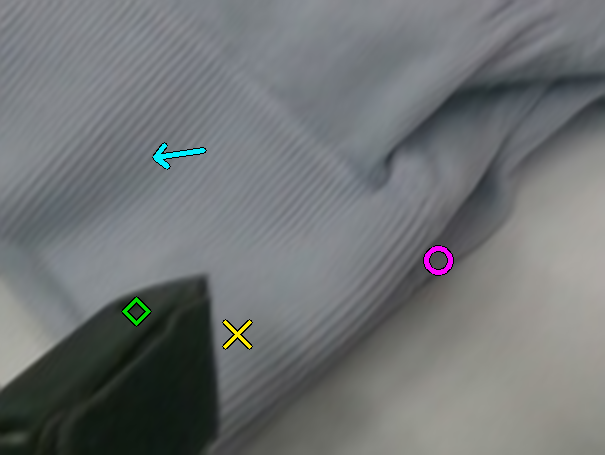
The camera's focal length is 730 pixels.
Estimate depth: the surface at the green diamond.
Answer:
8.7 cm.
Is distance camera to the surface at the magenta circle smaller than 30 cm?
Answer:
Yep.
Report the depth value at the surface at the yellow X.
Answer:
13.6 cm.
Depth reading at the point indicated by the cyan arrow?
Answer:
15.2 cm.
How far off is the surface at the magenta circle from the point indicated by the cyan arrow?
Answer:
5.9 cm.
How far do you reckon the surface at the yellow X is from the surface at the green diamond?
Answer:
5.0 cm.
